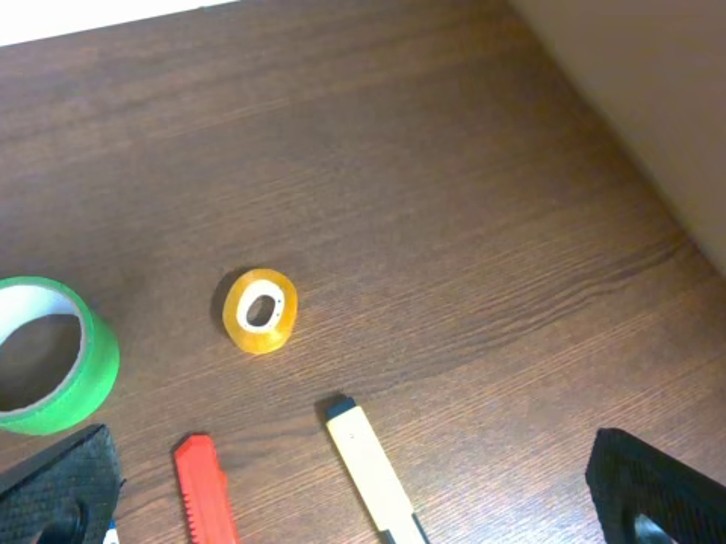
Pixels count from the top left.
Q: Relative to the gripper, how far over to the left or right is the red pen located at (x=201, y=475) (metres)?
A: 0.098 m left
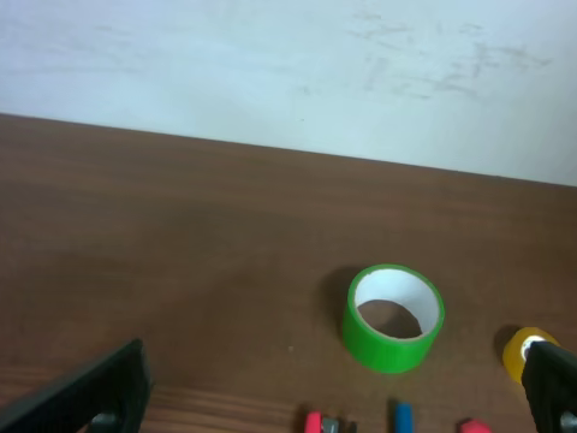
Q: Relative to the gripper, how far over to the left or right is the blue pen located at (x=403, y=408) (metres)?
A: 0.052 m right
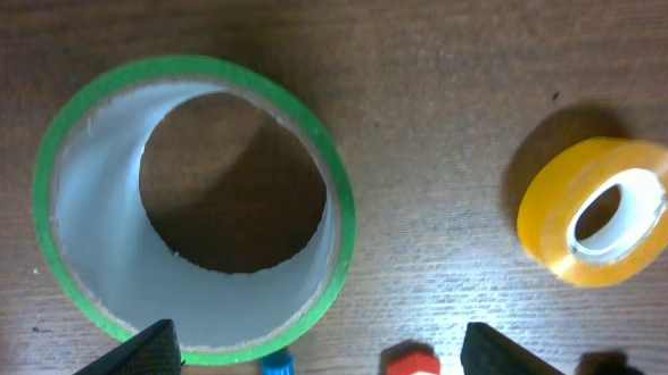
Q: Relative to the gripper, how far over to the left or right is the smaller amber tape roll located at (x=605, y=163) (metres)?
A: 0.102 m right
